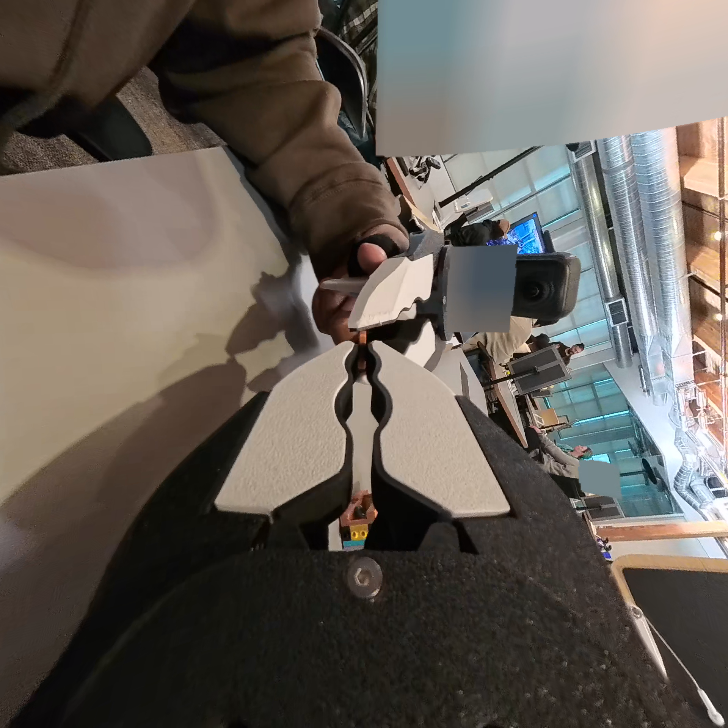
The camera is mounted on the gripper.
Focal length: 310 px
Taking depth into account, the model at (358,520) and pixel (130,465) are 151 mm apart.
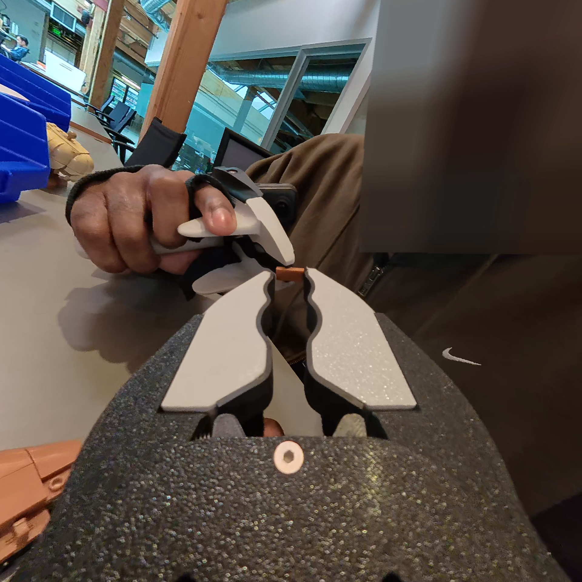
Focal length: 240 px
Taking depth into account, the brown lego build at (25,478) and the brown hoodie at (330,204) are 338 mm apart.
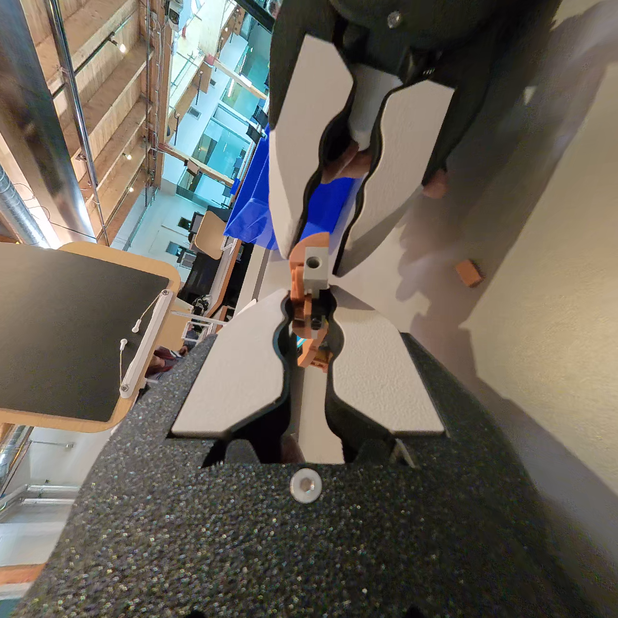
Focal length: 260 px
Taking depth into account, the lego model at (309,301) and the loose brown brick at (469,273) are 91 mm apart.
